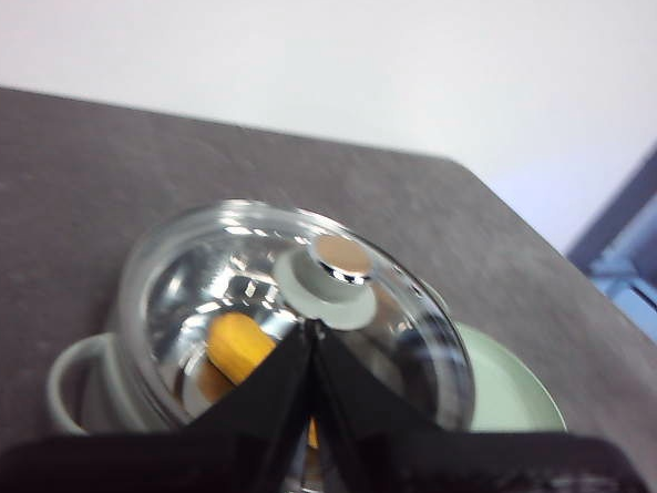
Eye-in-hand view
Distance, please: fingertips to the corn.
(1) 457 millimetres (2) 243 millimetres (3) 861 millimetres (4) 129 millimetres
2
